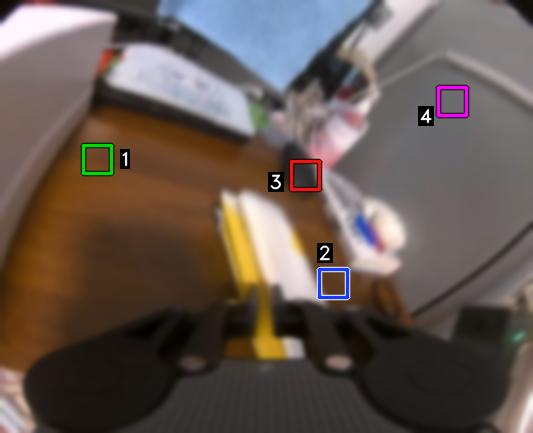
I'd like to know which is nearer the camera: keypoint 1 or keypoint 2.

keypoint 1

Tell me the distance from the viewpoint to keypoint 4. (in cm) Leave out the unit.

30.7

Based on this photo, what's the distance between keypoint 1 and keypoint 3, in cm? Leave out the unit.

27.2

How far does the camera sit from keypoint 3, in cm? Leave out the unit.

35.1

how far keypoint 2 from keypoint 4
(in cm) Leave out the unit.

39.9

